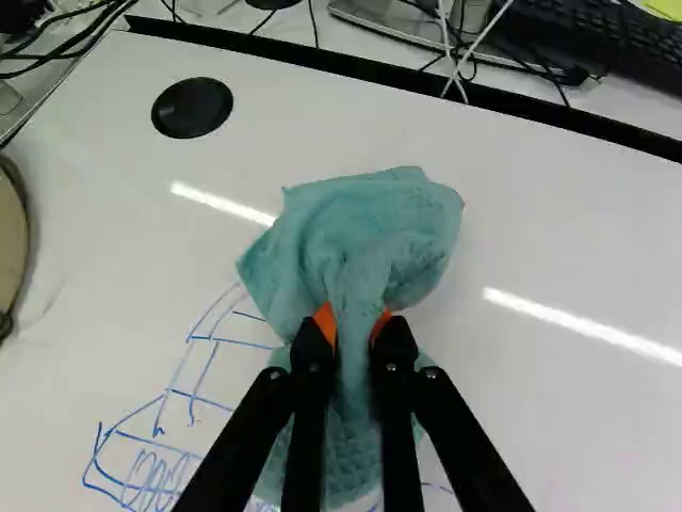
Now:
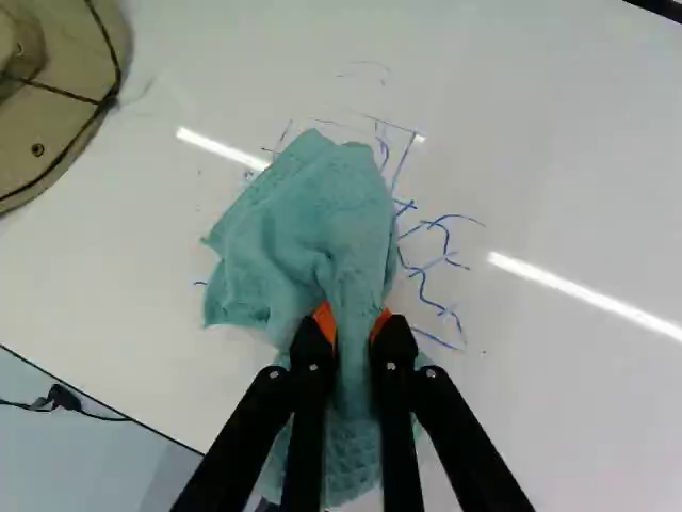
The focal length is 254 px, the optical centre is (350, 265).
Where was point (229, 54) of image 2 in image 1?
[148, 255]
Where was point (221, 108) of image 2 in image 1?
[132, 332]
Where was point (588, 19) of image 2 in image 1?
[565, 175]
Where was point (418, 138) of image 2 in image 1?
hidden
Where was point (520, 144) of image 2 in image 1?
[497, 365]
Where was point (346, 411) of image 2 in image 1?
moved
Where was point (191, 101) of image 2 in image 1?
[98, 324]
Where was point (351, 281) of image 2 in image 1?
moved
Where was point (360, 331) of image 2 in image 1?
moved
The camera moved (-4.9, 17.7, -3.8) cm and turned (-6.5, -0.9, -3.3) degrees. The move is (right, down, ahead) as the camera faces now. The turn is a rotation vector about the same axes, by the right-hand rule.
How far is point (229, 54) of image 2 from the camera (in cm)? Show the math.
In image 1: (148, 255)
Lens distortion: small
Corrected for the turn = (148, 255) rotated by (6.5, 0.9, 3.3) degrees = (154, 215)
Disparity in y = 215 - 54 = 161 px
Pixels from centre = 215 - 265 = -50 px
Depth = (focal length * move down - pixels from centre * move ahead) / disparity = (254 * 17.7 - (-50) * (-3.8)) / 161 = (4495.8 - 190) / 161 = 4305.8 / 161 = 26.7 cm
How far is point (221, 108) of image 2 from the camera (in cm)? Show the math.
In image 1: (132, 332)
Lens distortion: small
Corrected for the turn = (132, 332) rotated by (6.5, 0.9, 3.3) degrees = (141, 289)
Disparity in y = 289 - 108 = 181 px
Pixels from centre = 289 - 265 = 24 px
Depth = (focal length * move down - pixels from centre * move ahead) / disparity = (254 * 17.7 - 24 * (-3.8)) / 181 = (4495.8 - (-91.2)) / 181 = 4587 / 181 = 25.3 cm
